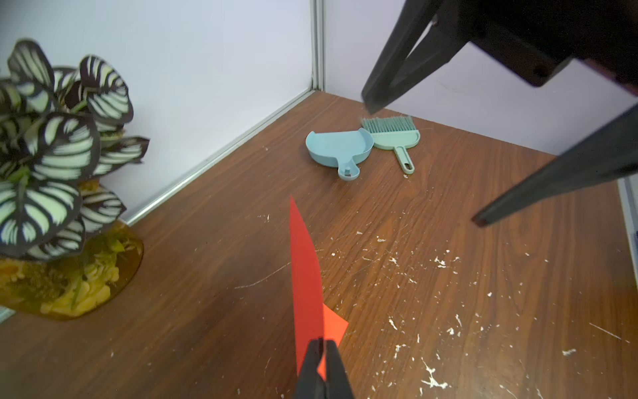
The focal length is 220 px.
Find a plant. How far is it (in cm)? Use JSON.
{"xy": [54, 200], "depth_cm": 15.0}
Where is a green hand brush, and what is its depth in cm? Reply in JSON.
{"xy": [395, 133], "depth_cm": 51.0}
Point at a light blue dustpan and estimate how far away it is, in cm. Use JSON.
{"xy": [337, 150], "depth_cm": 47.0}
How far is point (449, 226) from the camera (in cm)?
36.9
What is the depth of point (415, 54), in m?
0.128
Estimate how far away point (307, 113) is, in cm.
59.3
